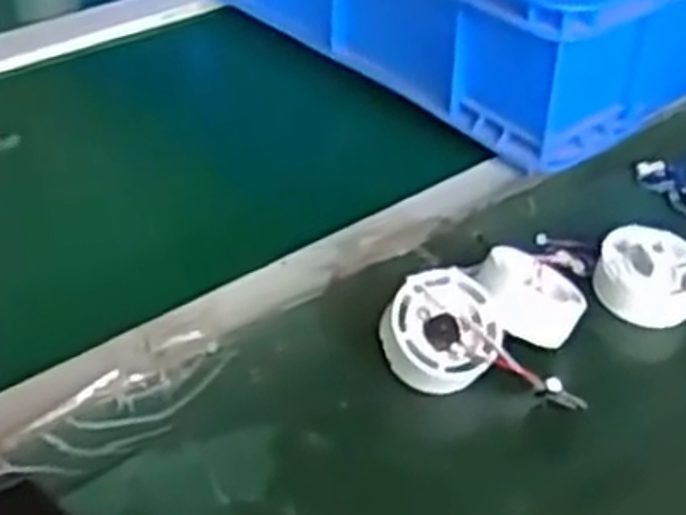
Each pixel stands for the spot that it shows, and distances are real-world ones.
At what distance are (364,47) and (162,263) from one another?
213mm

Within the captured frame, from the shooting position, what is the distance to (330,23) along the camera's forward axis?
0.778 meters

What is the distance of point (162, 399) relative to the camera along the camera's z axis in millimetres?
509

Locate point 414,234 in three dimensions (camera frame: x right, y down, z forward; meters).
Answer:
(0.039, -0.013, 0.608)

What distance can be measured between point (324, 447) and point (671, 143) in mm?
344

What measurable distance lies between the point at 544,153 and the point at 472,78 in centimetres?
6.7

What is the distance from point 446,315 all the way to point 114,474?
17.0 centimetres

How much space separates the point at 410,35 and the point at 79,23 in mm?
282

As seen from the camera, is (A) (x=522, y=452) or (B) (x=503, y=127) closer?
(A) (x=522, y=452)

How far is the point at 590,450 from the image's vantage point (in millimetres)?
521

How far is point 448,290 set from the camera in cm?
53.7

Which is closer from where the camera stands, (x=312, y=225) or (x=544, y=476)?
(x=544, y=476)

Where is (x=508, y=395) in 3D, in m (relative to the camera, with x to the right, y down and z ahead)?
(0.081, 0.067, 0.546)

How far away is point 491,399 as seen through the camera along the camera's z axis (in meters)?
0.543

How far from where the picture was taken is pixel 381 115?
30.16 inches

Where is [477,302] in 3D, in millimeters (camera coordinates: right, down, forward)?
(65, 22, 536)

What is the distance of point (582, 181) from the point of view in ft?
2.232

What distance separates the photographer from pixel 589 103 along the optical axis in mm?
677

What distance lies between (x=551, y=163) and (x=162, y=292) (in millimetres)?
292

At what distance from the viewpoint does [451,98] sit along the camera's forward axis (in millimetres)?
705

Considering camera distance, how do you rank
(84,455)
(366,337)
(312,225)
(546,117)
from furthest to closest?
(312,225)
(546,117)
(366,337)
(84,455)

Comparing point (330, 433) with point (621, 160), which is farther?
point (621, 160)

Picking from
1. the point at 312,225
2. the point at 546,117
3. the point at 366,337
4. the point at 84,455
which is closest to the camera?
the point at 84,455
